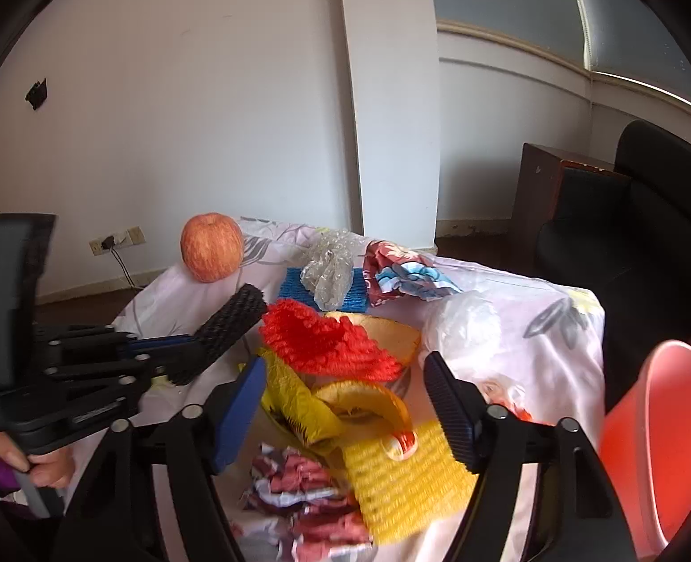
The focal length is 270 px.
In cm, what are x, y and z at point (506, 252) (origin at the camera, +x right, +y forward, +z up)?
(59.2, 88.4, 10.8)

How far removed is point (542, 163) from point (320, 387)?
32.51 inches

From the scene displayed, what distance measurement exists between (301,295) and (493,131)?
3.829 ft

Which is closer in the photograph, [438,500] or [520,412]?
[438,500]

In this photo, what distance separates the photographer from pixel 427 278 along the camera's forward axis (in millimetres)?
194

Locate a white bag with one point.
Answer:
(460,326)

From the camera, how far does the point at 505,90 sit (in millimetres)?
802

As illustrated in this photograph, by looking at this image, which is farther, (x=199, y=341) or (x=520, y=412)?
(x=199, y=341)

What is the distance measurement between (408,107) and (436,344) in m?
0.790

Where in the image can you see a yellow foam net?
(406, 486)

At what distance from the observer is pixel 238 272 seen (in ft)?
1.034

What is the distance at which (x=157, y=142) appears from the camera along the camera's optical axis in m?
0.785

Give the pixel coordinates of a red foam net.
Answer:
(326, 343)

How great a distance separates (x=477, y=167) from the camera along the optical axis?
41.18 inches

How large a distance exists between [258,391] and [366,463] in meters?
0.062

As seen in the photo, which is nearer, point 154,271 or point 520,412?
point 520,412

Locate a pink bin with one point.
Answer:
(656, 441)

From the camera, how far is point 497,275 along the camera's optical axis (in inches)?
9.61

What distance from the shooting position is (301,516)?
0.101 metres

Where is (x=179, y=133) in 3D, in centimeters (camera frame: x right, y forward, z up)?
(-62.4, 78.4, 55.6)

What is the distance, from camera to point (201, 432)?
65 mm

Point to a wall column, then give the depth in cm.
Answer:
(393,125), 73.8 cm
